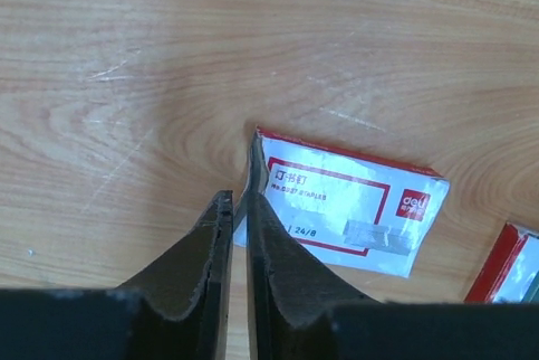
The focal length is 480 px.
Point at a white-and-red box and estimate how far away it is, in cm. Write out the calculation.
Position in the image: (357, 201)
Endpoints: (265, 189), (429, 228)
Size in pixels = sqrt((429 - 265)**2 + (228 - 189)**2) = 169 px
Actual size ~ 6.0 cm
Depth = focal length * actual size / size in pixels = 480 * 6.0 / 169 = 17.0 cm
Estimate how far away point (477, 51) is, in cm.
16.4
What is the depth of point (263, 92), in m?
0.160
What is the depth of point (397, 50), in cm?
16.1
